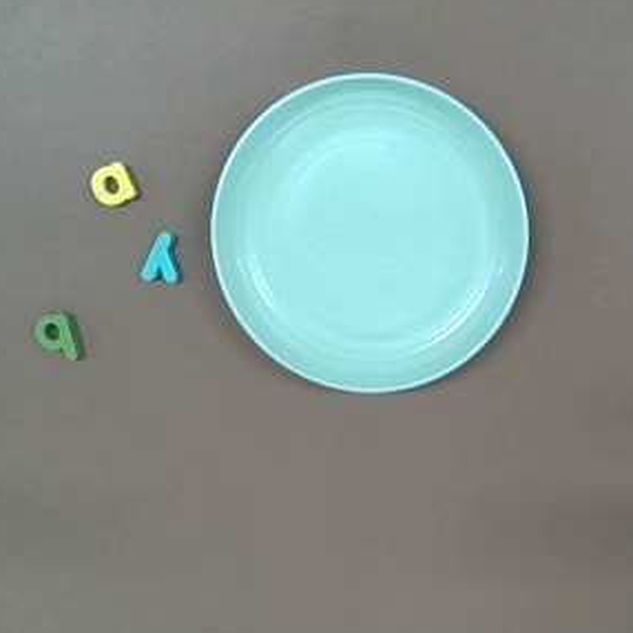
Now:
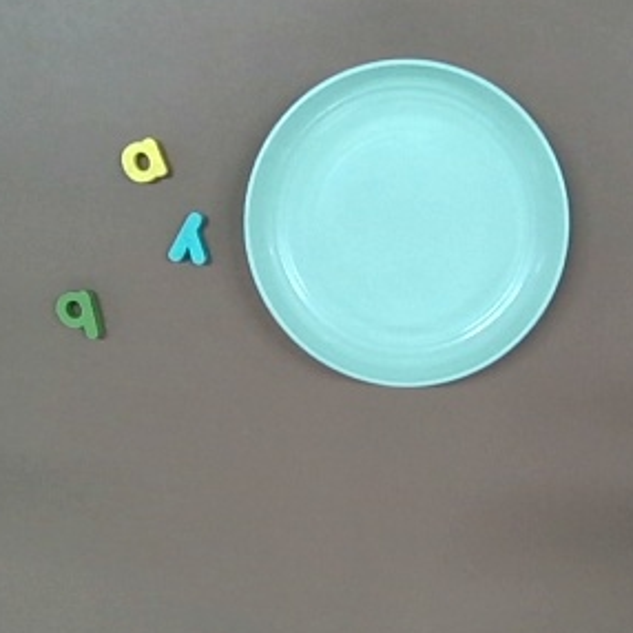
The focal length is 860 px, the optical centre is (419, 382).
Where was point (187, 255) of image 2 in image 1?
[159, 274]
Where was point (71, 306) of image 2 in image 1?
[49, 329]
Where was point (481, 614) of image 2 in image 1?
[466, 614]
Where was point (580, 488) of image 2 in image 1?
[557, 485]
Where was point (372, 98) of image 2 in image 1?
[330, 113]
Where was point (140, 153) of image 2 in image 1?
[109, 177]
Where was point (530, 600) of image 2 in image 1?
[513, 599]
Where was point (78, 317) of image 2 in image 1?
[56, 339]
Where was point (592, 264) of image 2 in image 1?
[554, 264]
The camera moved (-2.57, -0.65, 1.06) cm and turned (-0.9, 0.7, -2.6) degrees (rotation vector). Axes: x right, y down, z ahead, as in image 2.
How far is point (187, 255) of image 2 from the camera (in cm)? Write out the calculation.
Match in image 1: (159, 274)
Lens distortion: small
With the camera's turn undone = (159, 274) rotated by (0.9, -0.7, 2.6) degrees = (152, 248)
Disparity in x = 152 - 187 = -35 px
Pixels from centre = 152 - 419 = -267 px
Depth = (focal length * move right - pixels from centre * move ahead) / disparity = (860 * (-2.57) - (-267) * 1.06) / (-35) = (-2210.2 - (-283.02)) / (-35) = -1927.18 / (-35) = 55.1 cm
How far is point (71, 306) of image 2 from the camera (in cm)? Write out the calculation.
Match in image 1: (49, 329)
Lens distortion: small
With the camera's turn undone = (49, 329) rotated by (0.9, -0.7, 2.6) degrees = (39, 298)
Disparity in x = 39 - 71 = -32 px
Pixels from centre = 39 - 419 = -380 px
Depth = (focal length * move right - pixels from centre * move ahead) / disparity = (860 * (-2.57) - (-380) * 1.06) / (-32) = (-2210.2 - (-402.8)) / (-32) = -1807.4 / (-32) = 56.5 cm
